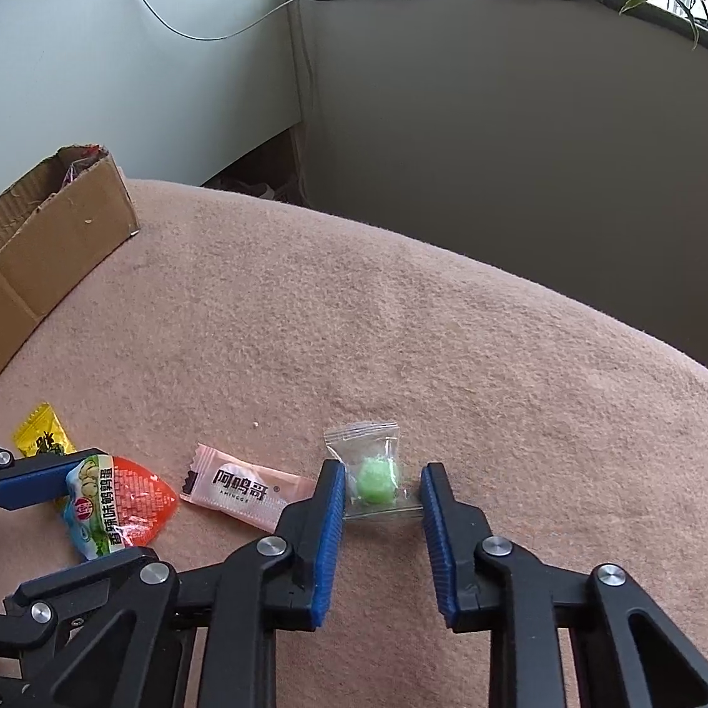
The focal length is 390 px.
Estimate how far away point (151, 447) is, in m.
0.134
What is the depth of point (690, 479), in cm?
11.7
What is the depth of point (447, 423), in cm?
13.7
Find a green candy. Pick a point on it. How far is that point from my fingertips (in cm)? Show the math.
Where the fingertips would meet: at (381, 481), depth ≈ 12.9 cm
Green candy: at (377, 476), depth ≈ 12.1 cm
Ahead = object depth − fingertip depth = 12.1 − 12.9 = -0.8 cm
Right of the fingertips ≈ -0.1 cm
Down from the fingertips ≈ -0.4 cm
Total distance = √(ahead² + right² + down²) = √((-0.8)² + (-0.1)² + (-0.4)²) = 0.9 cm
